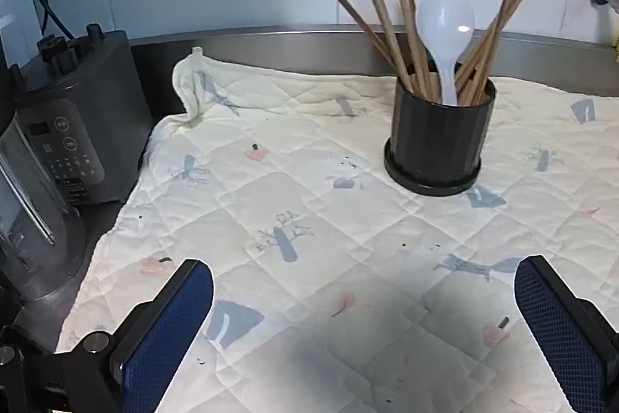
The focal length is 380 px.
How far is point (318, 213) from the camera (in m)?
0.373
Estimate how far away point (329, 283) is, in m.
0.311
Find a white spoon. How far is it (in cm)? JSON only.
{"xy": [445, 18], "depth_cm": 39.0}
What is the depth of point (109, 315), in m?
0.260
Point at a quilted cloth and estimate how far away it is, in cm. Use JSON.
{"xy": [366, 373], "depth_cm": 24.9}
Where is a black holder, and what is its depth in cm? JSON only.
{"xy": [434, 143], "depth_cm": 36.3}
